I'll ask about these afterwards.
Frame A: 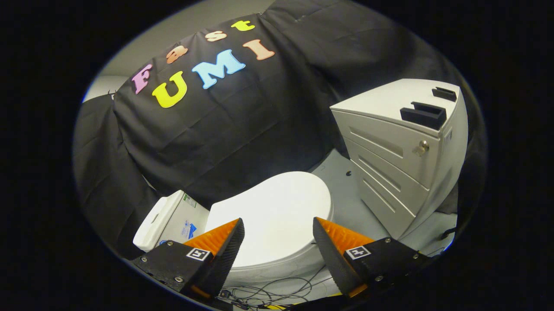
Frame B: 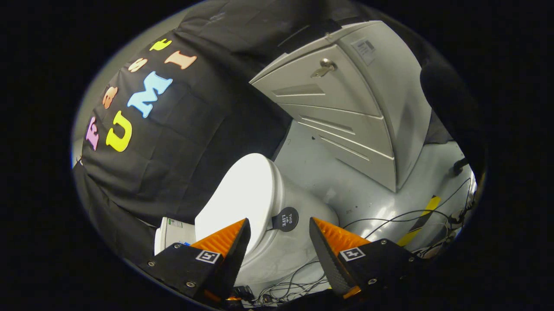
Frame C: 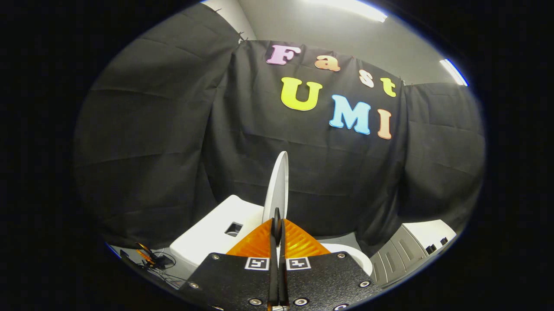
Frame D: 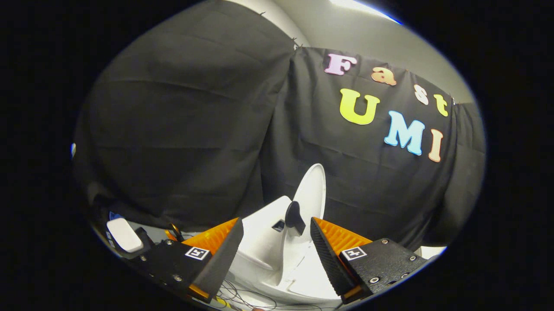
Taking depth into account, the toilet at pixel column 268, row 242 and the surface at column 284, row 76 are 138.9 cm apart.
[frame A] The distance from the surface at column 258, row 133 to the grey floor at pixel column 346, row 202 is 81.4 cm.
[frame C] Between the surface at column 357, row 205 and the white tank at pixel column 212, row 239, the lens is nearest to the white tank at pixel column 212, row 239.
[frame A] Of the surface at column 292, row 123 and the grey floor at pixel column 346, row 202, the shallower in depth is the grey floor at pixel column 346, row 202.
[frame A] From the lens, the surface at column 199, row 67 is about 74.1 cm away.
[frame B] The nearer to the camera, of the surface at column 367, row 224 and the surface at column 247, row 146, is the surface at column 367, row 224.
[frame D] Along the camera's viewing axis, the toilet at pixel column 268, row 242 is 31.5 cm out.
